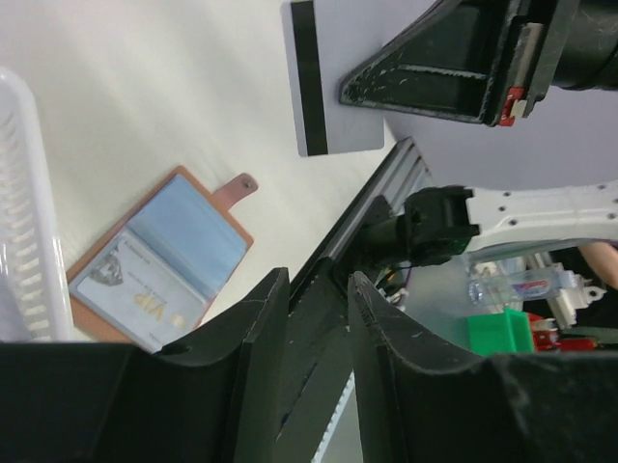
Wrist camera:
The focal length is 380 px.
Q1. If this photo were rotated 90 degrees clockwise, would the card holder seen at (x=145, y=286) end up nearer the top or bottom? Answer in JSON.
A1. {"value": "top"}

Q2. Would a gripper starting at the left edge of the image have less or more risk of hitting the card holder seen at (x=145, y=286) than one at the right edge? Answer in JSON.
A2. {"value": "more"}

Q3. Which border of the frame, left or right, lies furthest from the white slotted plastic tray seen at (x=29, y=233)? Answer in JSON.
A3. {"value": "right"}

